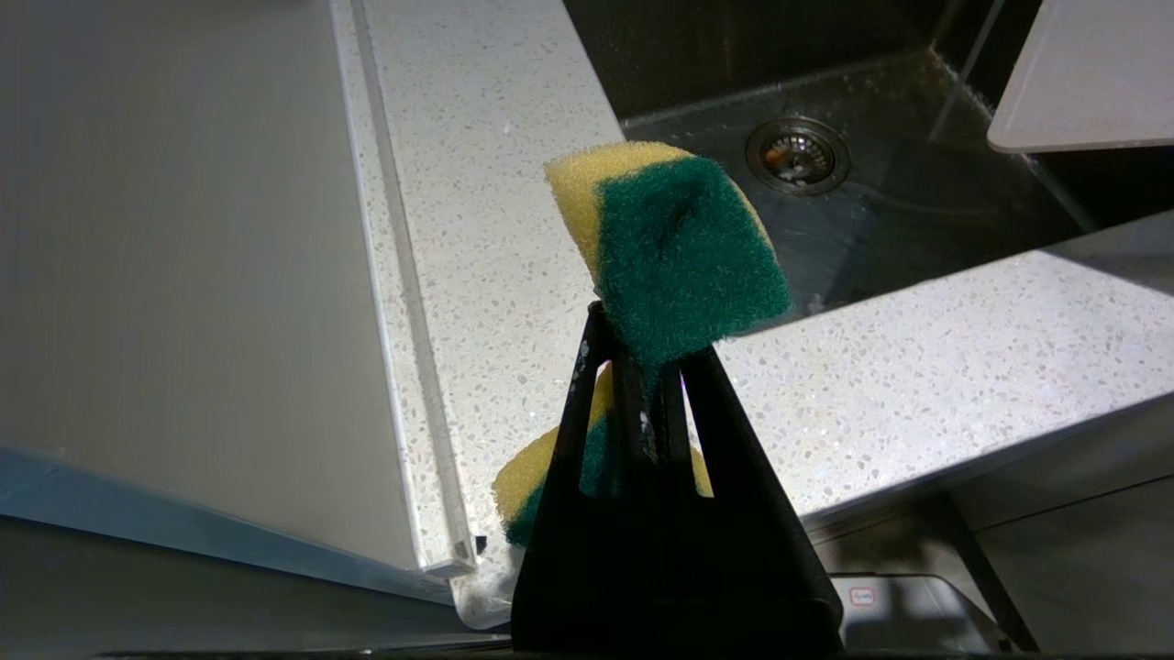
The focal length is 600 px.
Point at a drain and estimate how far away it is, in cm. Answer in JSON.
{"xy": [796, 152], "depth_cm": 69.5}
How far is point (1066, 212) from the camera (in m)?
0.648
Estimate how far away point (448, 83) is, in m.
0.445
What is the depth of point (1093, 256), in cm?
34.5
